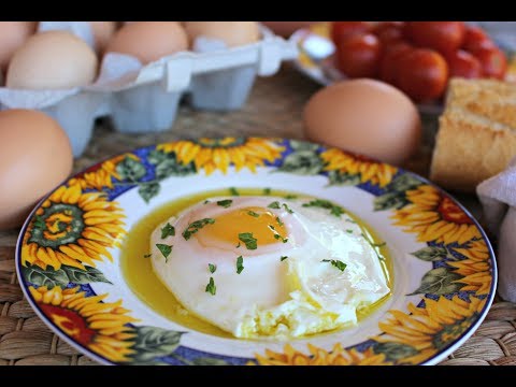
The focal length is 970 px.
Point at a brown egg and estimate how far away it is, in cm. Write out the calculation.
Pixel: (364, 119)
Endpoints: (305, 105), (420, 132)
Span in pixels = sqrt((420 - 305)**2 + (132 - 105)**2) = 118 px
True span ~ 6.0 cm
Depth = focal length * true span / span in pixels = 970 * 6.0 / 118 = 49.3 cm
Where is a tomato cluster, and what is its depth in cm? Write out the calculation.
Pixel: (415, 54)
Endpoints: (335, 45), (505, 60)
Span in pixels = sqrt((505 - 335)**2 + (60 - 45)**2) = 171 px
True span ~ 10.1 cm
Depth = focal length * true span / span in pixels = 970 * 10.1 / 171 = 57.3 cm
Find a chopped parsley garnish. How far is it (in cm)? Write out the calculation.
Pixel: (327, 206)
Endpoints: (304, 203), (344, 212)
Span in pixels = sqrt((344 - 304)**2 + (212 - 203)**2) = 41 px
True span ~ 1.9 cm
Depth = focal length * true span / span in pixels = 970 * 1.9 / 41 = 45.0 cm
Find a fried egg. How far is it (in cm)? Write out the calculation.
Pixel: (269, 264)
Endpoints: (151, 249), (385, 280)
Span in pixels = sqrt((385 - 151)**2 + (280 - 249)**2) = 236 px
True span ~ 9.5 cm
Depth = focal length * true span / span in pixels = 970 * 9.5 / 236 = 39.0 cm
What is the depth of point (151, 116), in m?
0.53
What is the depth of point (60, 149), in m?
0.44
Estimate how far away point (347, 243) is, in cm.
40.8
